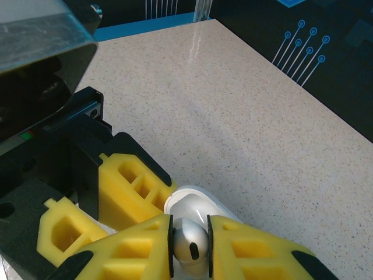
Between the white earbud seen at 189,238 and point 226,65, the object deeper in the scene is point 226,65.
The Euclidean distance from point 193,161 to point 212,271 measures 0.342m.
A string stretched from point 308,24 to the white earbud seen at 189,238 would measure 0.635m.
